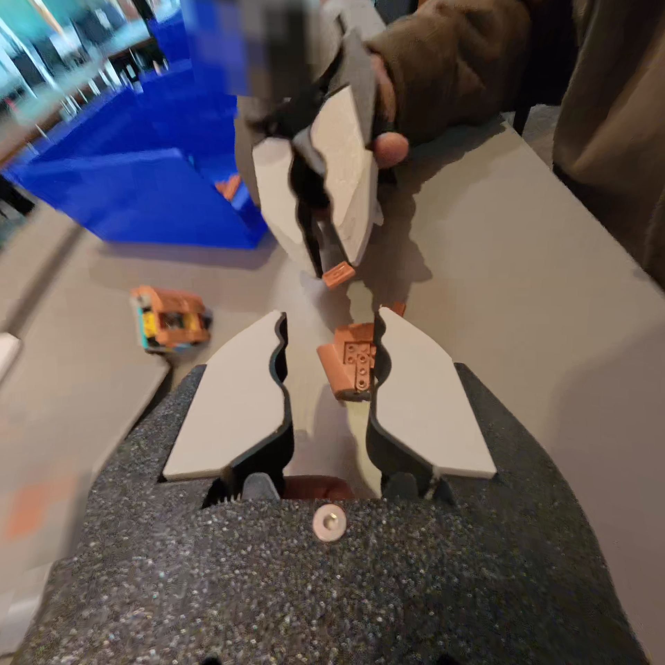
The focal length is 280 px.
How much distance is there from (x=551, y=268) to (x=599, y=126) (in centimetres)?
10.8

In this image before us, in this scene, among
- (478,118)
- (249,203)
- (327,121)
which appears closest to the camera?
(327,121)

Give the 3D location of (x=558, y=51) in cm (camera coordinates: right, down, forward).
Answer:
(20.1, -25.0, 24.8)

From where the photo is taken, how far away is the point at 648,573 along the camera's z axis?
10.8 centimetres

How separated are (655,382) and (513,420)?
13.1 centimetres

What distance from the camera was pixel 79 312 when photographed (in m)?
0.315

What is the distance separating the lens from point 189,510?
5.5 centimetres

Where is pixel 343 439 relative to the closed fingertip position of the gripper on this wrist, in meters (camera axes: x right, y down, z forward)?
(0.007, 0.073, 0.022)

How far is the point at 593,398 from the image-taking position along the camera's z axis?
14.3 cm

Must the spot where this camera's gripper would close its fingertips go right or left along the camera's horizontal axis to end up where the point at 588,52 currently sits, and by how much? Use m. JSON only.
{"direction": "right", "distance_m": 0.165}

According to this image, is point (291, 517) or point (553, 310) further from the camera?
point (553, 310)

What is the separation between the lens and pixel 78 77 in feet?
7.005

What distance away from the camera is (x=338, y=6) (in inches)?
39.38

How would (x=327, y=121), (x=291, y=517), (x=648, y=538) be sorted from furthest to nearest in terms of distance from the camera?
(x=327, y=121), (x=648, y=538), (x=291, y=517)

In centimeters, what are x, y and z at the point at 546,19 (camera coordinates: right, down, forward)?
(18.0, -26.3, 23.5)

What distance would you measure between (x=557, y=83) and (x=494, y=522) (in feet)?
1.291

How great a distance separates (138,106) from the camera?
1.314 feet

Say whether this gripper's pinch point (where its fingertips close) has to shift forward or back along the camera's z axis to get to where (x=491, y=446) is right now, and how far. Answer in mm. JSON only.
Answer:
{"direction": "back", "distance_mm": 77}

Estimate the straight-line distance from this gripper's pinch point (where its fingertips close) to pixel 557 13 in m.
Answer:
0.328

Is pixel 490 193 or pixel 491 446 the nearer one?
pixel 491 446

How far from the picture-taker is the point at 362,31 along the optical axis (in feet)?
2.547

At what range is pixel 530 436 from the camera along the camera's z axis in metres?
0.069

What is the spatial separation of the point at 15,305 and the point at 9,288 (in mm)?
57

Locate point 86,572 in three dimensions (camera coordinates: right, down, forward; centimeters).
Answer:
(-4.2, 4.0, 4.7)

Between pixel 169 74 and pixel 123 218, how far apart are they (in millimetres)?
205

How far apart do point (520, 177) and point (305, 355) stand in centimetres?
23.7

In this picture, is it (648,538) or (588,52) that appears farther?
(588,52)
